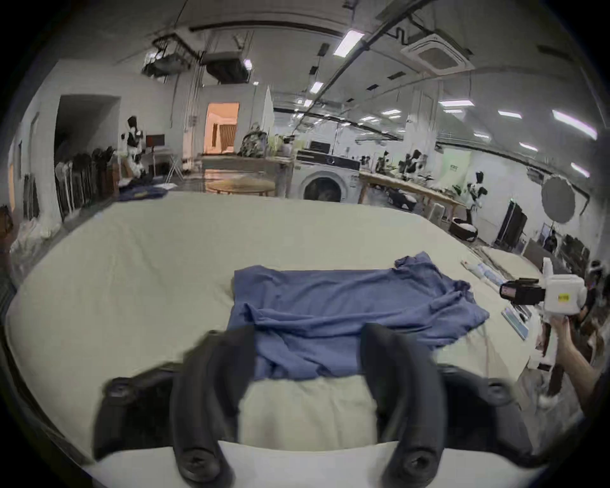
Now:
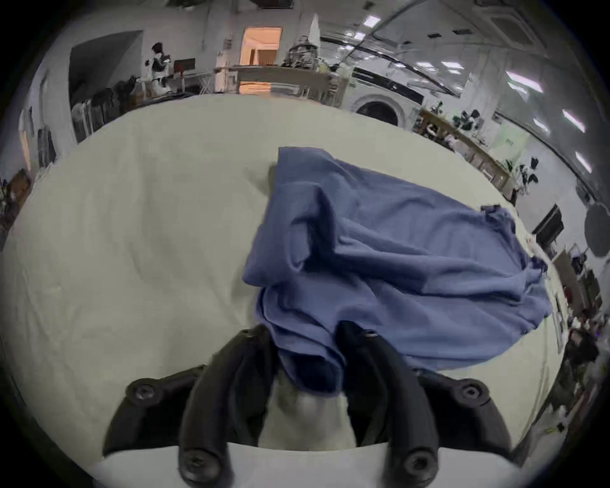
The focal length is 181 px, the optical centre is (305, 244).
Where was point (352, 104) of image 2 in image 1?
[300, 185]
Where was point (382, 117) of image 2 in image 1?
[327, 190]
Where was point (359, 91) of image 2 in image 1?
[304, 172]
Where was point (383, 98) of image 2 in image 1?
[325, 173]
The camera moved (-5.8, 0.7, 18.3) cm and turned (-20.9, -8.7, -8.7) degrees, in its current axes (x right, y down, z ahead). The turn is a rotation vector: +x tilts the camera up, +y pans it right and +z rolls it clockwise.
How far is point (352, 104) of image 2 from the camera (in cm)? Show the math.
Match in image 1: (300, 185)
Lens distortion: too large to triangulate
Depth by eye ≈ 101.7 cm
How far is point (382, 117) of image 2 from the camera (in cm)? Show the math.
Match in image 1: (327, 190)
Lens distortion: too large to triangulate
Depth by eye ≈ 107.5 cm
